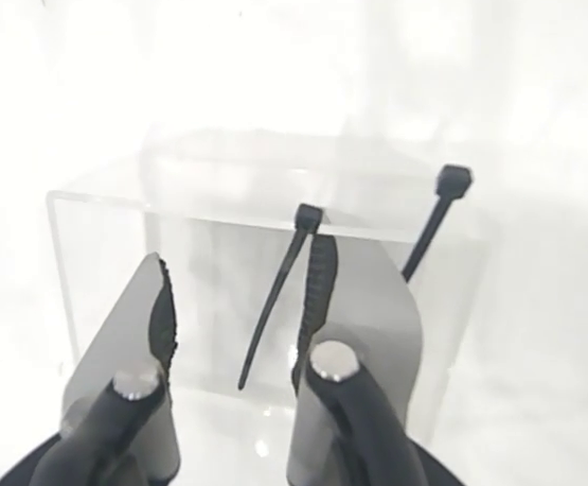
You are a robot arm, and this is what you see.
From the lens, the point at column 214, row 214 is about 14 centimetres away.
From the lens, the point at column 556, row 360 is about 14 centimetres away.
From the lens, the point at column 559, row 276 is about 13 centimetres away.
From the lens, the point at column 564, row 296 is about 13 centimetres away.
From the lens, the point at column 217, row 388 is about 17 centimetres away.
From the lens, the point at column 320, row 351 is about 9 centimetres away.
